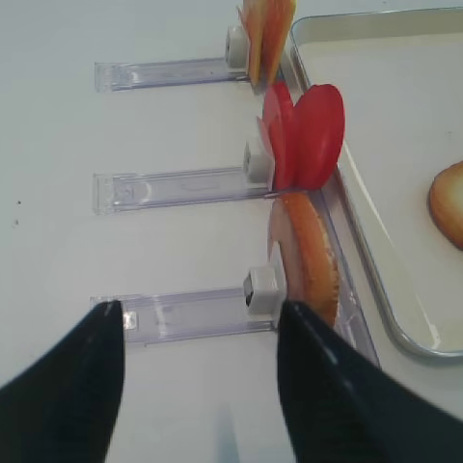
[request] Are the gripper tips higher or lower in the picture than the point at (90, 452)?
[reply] higher
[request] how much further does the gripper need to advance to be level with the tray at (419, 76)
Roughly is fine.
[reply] 39 cm
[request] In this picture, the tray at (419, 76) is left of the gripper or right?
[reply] right
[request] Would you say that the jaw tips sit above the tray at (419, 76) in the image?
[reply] no
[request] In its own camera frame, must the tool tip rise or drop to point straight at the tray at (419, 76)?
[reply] up
